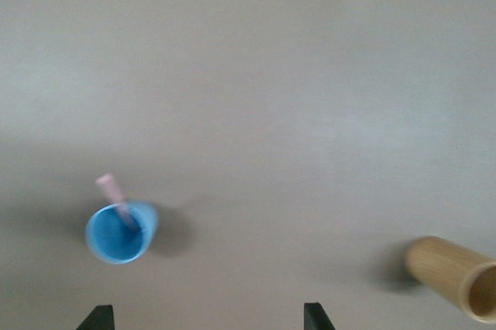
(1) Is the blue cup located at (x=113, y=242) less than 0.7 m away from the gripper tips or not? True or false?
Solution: true
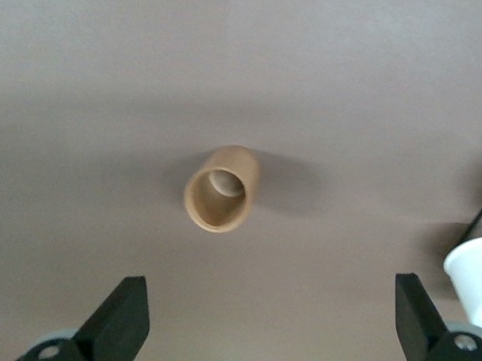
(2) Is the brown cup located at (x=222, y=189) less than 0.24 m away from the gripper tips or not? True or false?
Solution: false
